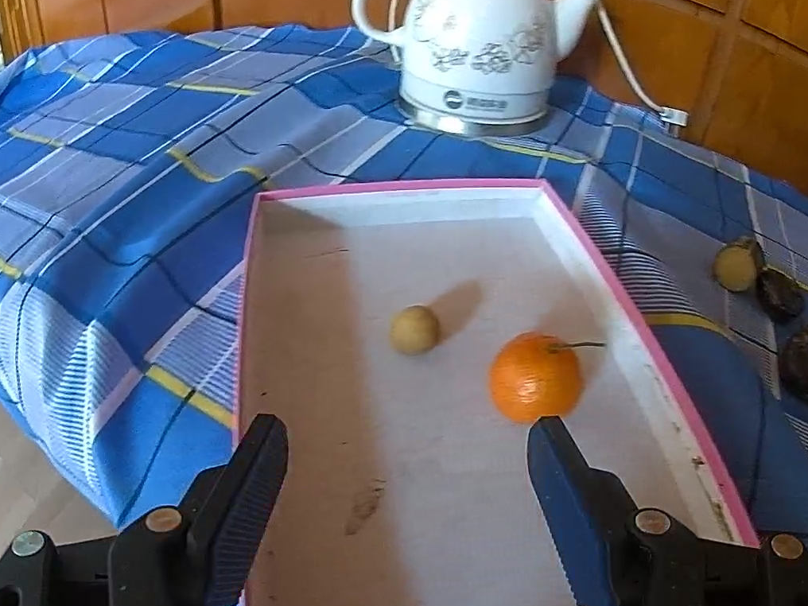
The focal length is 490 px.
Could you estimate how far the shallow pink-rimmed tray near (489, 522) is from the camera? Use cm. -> I'd estimate 17.8 cm.
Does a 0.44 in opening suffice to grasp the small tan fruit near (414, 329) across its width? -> No.
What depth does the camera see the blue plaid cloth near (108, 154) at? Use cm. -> 39.3 cm, roughly.
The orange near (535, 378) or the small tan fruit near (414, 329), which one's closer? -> Closer: the orange
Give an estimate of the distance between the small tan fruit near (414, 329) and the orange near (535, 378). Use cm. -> approx 6.2 cm
